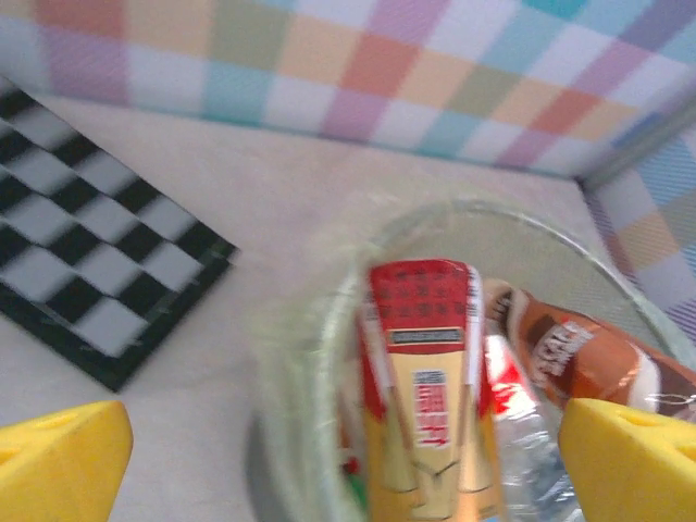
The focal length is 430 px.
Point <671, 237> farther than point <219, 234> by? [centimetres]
About 25.3 centimeters
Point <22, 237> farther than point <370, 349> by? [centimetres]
About 17.3 centimeters
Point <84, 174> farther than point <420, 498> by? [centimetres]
About 24.9 centimeters
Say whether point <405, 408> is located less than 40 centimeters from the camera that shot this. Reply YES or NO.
YES
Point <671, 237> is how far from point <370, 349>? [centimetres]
About 80.4 centimeters
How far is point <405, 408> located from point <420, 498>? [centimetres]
About 3.8 centimeters
